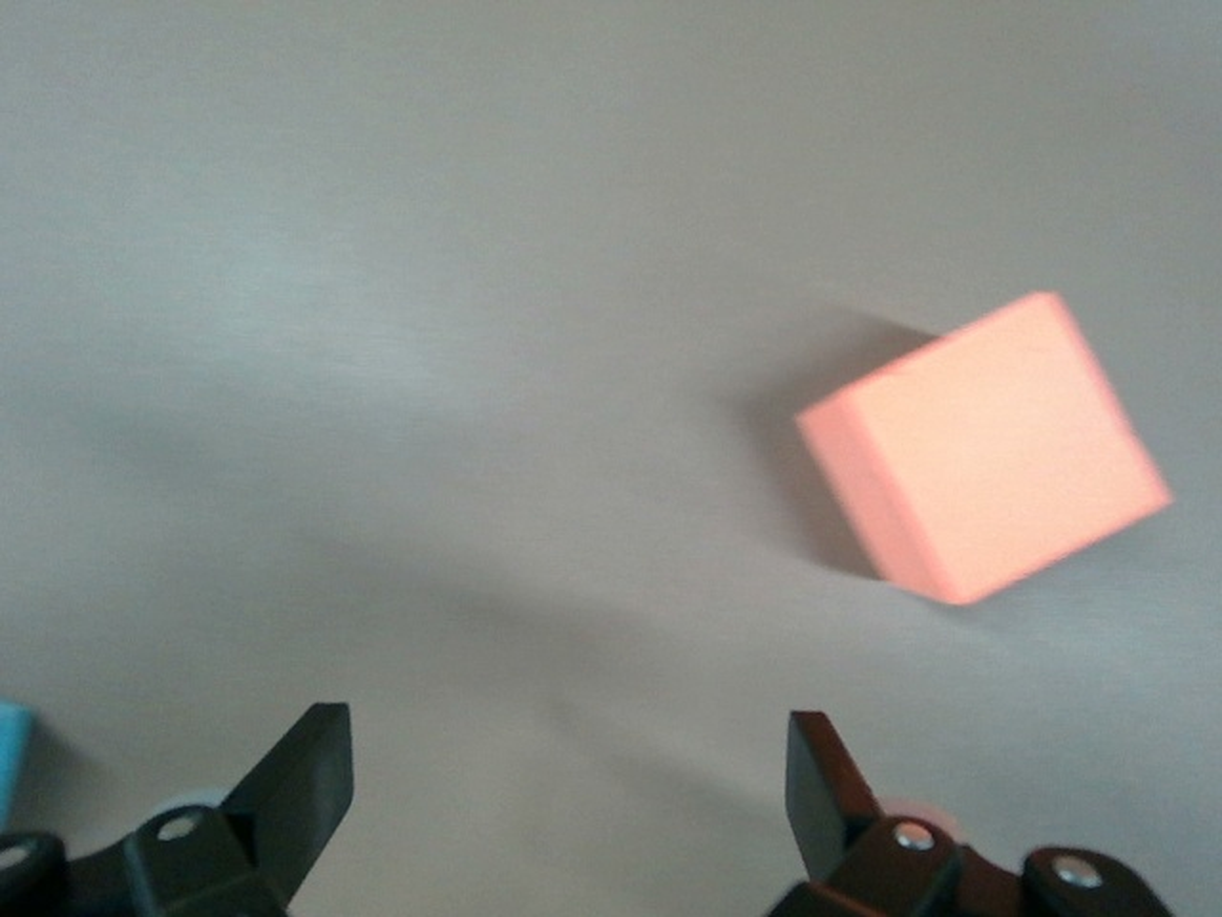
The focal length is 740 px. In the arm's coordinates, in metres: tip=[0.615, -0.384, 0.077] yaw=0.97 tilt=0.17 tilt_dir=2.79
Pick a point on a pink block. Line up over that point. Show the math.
Pink block: at (982, 457)
Where the gripper would land: (597, 673)
Offset right in the image ≈ 0.101 m
Offset up in the image ≈ 0.063 m
Image right, in the arm's axes = (cos(yaw), sin(yaw)) = (cos(0.97), sin(0.97)) = (0.565, 0.825)
Image up, in the arm's axes = (-sin(yaw), cos(yaw)) = (-0.825, 0.565)
Move = offset right × image right + offset up × image up = 0.101 × (0.565, 0.825) + 0.063 × (-0.825, 0.565) = (0.005, 0.119) m
New position = tip + move = (0.615, -0.384) + (0.005, 0.119) = (0.620, -0.265) m
Length of the move = √(0.005² + 0.119²) = 0.119 m
Lined up to begin with (within 0.02 m)? 0.119 ≥ 0.02, so no
